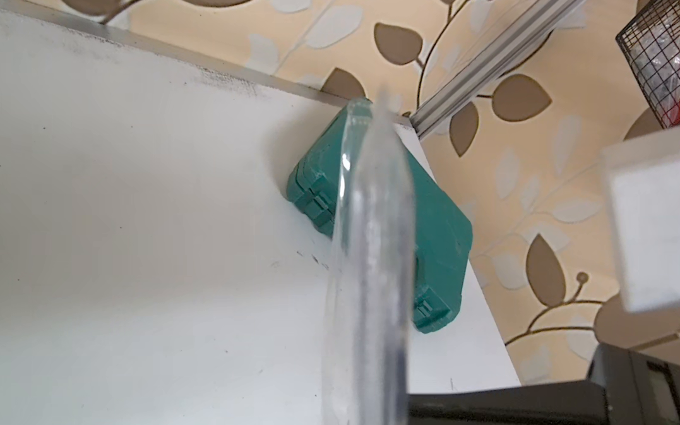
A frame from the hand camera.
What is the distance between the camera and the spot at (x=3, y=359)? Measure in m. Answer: About 0.252 metres
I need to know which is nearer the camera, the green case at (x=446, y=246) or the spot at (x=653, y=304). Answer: The spot at (x=653, y=304)
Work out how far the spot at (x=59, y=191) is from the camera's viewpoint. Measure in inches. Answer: About 12.7 inches
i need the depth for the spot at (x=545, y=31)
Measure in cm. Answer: About 66.0 centimetres
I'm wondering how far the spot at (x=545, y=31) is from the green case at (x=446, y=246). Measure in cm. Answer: About 37.5 centimetres
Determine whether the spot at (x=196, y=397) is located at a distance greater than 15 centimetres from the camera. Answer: Yes
